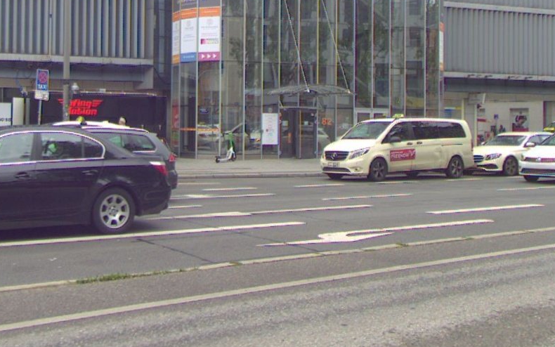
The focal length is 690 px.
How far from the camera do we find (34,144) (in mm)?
10027

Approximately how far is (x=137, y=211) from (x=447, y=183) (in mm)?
9927

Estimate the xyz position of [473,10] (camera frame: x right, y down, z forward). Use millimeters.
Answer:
(11460, -9419, 43607)

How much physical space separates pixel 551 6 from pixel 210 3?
2583 centimetres

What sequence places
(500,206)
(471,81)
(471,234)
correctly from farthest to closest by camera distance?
(471,81) → (500,206) → (471,234)

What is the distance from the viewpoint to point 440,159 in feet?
76.9

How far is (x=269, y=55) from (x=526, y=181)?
48.5ft

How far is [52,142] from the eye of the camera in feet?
29.6

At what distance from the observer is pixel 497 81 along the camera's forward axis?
45.8 m

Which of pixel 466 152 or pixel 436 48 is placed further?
pixel 436 48

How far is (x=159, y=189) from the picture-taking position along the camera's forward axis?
9.88 metres

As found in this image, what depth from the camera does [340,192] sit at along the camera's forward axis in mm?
14800

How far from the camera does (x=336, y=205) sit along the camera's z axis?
12.5 meters

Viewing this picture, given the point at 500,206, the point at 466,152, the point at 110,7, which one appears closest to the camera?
the point at 500,206

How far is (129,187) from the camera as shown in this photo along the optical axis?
31.1 feet

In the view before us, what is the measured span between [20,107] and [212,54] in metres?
8.68

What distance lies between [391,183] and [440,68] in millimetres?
27121

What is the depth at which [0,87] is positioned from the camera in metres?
32.4

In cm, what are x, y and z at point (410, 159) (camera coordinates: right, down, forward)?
(396, -44, 2252)

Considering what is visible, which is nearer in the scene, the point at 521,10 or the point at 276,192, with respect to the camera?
the point at 276,192

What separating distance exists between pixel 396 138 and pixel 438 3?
16.3 metres

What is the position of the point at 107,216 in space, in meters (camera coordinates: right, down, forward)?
(-2.48, 0.63, 9.95)

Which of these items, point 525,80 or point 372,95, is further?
point 525,80
